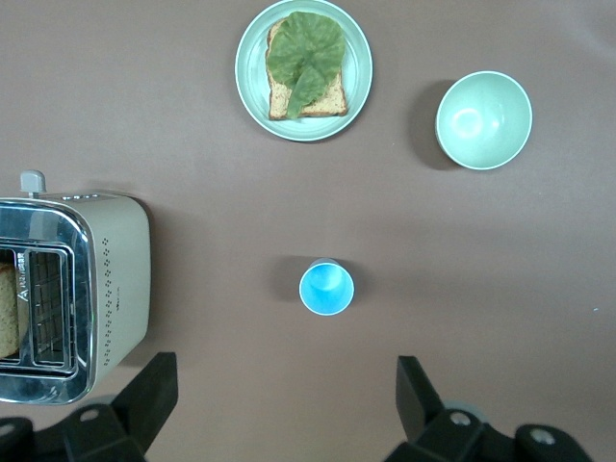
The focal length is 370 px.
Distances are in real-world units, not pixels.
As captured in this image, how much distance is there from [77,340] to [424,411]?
0.46 metres

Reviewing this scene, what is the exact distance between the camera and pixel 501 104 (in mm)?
547

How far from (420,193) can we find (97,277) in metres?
0.47

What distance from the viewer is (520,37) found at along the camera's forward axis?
0.56 m

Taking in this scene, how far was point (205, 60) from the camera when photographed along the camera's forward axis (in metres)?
0.56

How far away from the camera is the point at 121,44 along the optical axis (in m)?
0.56

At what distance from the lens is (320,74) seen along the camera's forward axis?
1.746 feet

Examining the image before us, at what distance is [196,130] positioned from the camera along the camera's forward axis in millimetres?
575

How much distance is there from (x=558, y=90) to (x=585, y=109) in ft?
0.17

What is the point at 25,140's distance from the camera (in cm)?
57.6

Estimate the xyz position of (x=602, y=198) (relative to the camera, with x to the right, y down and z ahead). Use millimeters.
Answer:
(467, -58, 593)

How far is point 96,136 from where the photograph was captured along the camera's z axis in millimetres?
576

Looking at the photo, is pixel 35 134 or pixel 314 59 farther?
pixel 35 134

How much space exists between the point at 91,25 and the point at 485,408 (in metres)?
0.89

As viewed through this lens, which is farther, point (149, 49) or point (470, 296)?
point (470, 296)

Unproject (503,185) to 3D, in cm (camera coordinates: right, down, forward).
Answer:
(30.7, -7.9, 59.0)

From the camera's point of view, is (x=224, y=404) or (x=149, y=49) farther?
(x=224, y=404)
